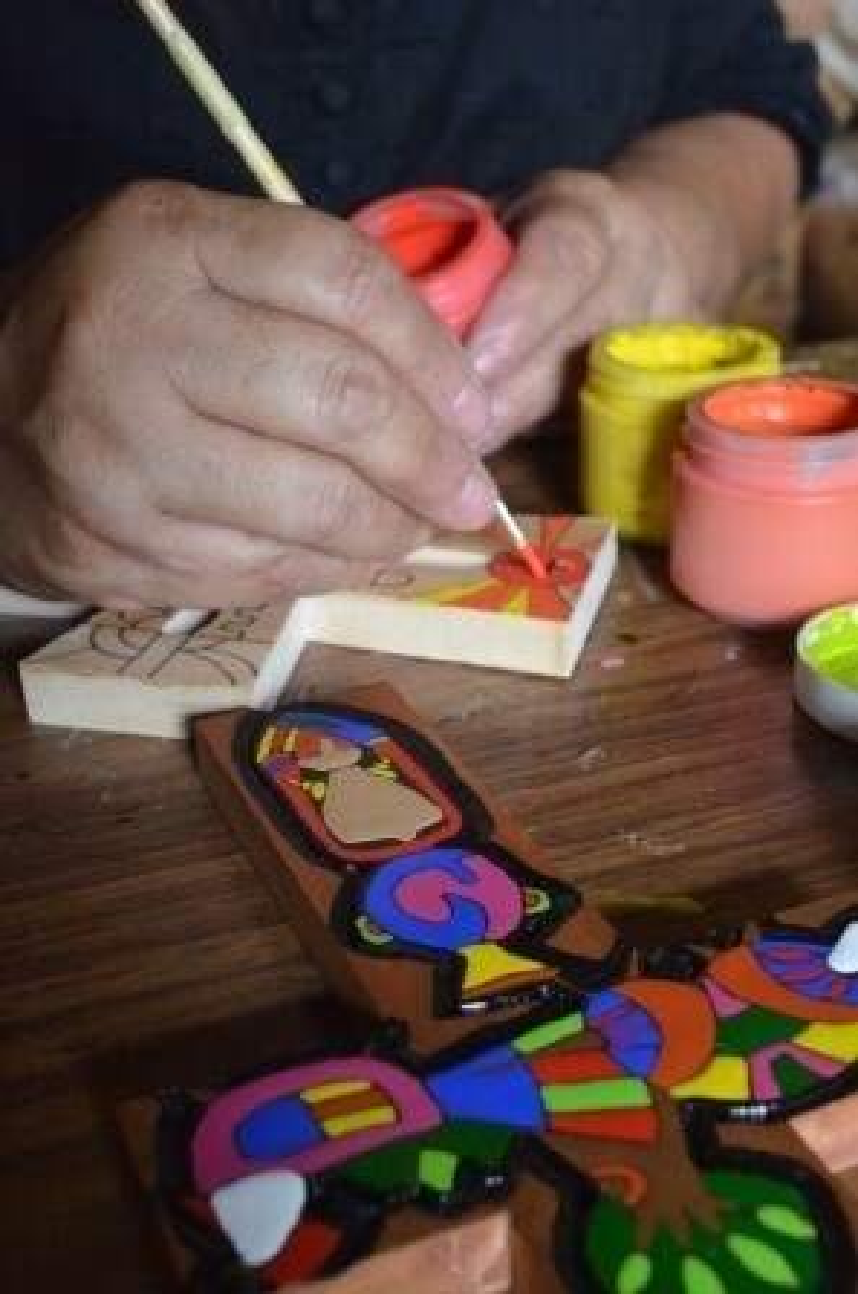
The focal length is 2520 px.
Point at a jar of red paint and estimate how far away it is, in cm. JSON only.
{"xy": [443, 246], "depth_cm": 62.4}
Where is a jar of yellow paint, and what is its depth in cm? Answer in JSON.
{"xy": [651, 411], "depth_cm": 56.5}
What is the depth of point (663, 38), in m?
0.830
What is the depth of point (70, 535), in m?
0.522
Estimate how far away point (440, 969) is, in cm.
40.8
